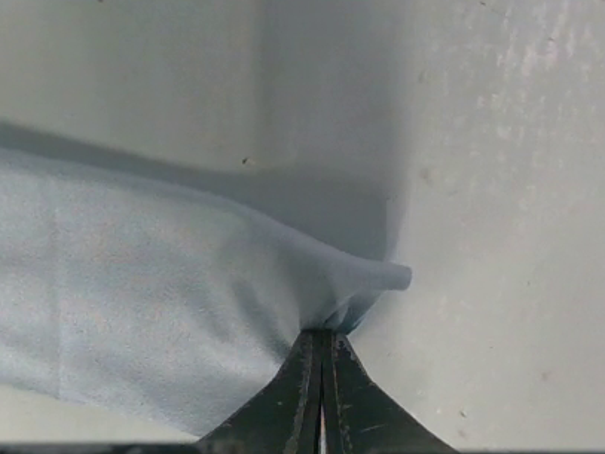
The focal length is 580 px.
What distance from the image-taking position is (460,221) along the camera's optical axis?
130 mm

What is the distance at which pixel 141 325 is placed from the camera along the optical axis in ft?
0.493

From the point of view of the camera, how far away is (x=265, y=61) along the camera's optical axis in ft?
0.395

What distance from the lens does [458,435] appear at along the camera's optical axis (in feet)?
0.514

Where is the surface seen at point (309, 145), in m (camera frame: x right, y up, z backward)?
(0.002, 0.017, -0.127)

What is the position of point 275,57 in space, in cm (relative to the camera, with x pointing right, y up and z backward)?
(-0.5, 3.4, -12.0)

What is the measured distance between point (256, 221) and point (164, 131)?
0.091 ft

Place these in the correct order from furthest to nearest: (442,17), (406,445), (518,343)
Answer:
(518,343) → (442,17) → (406,445)

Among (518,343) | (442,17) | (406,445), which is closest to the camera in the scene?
(406,445)

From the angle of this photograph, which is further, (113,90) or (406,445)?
(113,90)

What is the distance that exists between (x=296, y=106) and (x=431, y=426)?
9.4 cm

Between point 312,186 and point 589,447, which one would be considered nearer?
point 312,186

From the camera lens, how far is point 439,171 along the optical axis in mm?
126

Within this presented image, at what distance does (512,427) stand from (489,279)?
4.9 cm

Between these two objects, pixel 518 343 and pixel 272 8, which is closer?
pixel 272 8

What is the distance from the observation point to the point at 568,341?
140mm

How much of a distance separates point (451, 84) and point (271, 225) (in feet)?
0.162

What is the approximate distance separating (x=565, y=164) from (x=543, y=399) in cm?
6.5

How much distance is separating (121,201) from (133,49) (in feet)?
0.111

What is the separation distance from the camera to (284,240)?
0.442 ft

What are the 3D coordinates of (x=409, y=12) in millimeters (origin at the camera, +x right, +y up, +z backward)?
(20, 41, -114)

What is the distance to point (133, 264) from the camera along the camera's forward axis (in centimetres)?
14.3

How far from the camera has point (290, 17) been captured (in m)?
0.116
